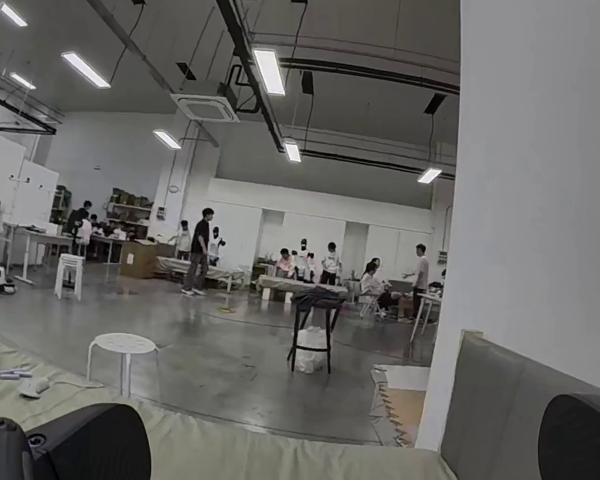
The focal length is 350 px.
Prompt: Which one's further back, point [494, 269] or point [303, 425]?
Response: point [303, 425]

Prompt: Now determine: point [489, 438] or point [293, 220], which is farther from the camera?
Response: point [293, 220]

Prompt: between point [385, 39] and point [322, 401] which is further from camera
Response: point [385, 39]

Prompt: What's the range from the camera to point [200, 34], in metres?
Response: 6.44 m

